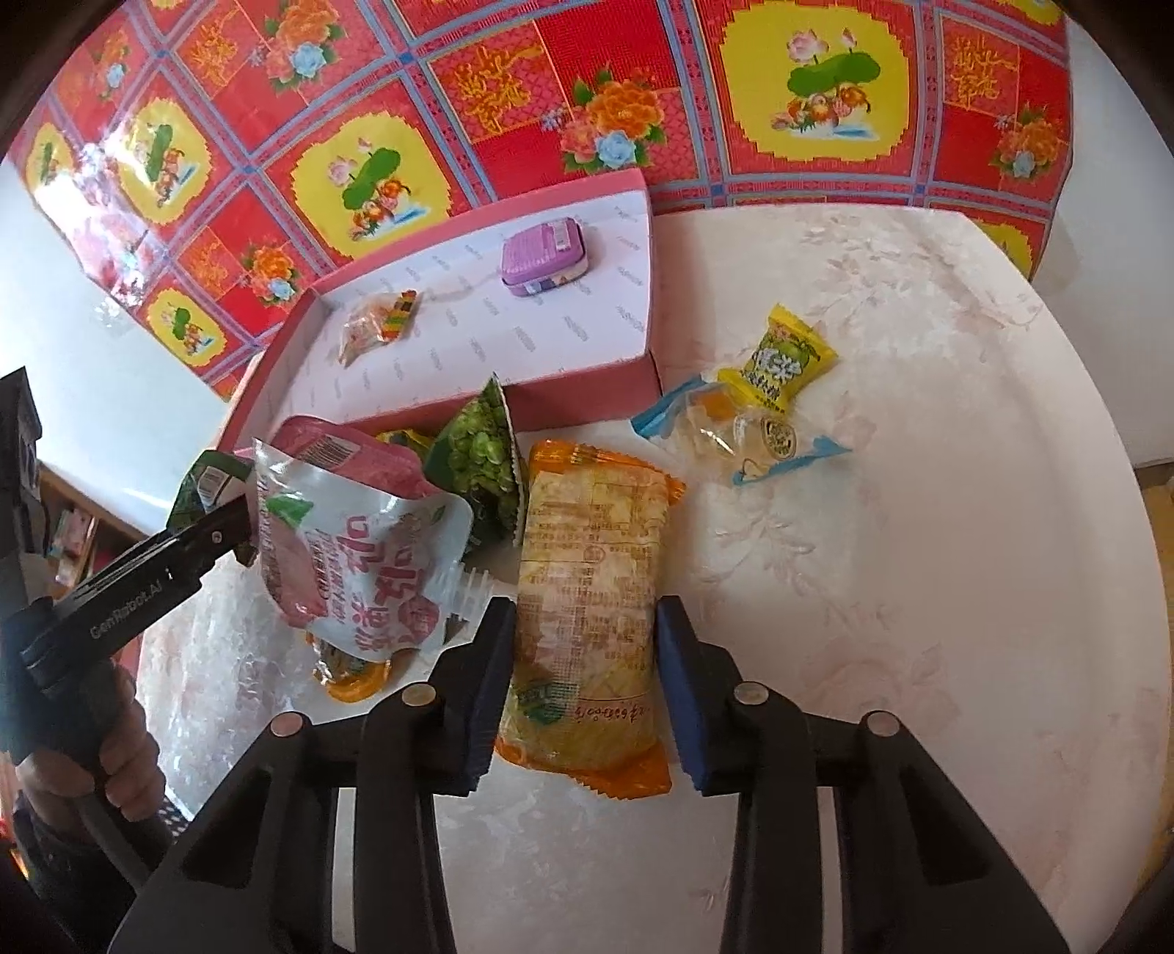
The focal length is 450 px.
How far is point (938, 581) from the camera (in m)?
0.107
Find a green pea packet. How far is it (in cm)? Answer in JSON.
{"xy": [475, 461], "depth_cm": 14.4}
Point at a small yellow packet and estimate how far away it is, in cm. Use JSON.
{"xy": [792, 356], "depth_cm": 14.4}
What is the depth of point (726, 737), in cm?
6.9
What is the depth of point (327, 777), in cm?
6.0
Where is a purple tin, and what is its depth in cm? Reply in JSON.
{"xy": [544, 256], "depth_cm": 21.5}
